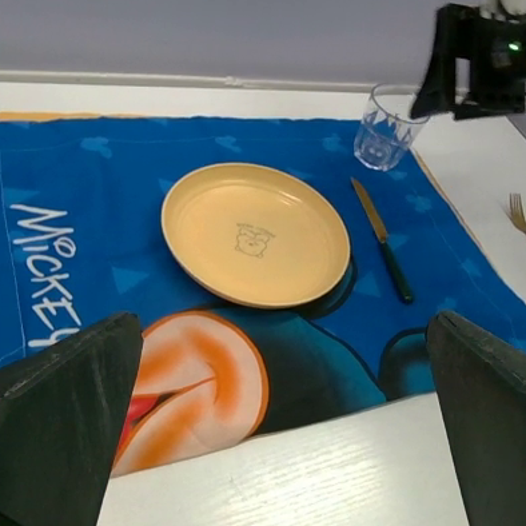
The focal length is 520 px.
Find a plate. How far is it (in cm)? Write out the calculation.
Pixel: (256, 238)
Edge pixels: (166, 236), (347, 236)
Apparent size = 347 - 166 = 181 px
True size: about 19.6 cm
Depth = focal length * true size / apparent size = 520 * 19.6 / 181 = 56.3 cm
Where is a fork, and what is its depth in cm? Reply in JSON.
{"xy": [515, 202], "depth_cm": 76.3}
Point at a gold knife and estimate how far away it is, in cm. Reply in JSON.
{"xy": [399, 279], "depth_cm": 58.2}
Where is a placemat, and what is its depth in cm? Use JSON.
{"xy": [62, 248], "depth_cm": 48.1}
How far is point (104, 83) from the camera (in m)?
0.666
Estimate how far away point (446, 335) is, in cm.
13.4
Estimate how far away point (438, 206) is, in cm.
69.8
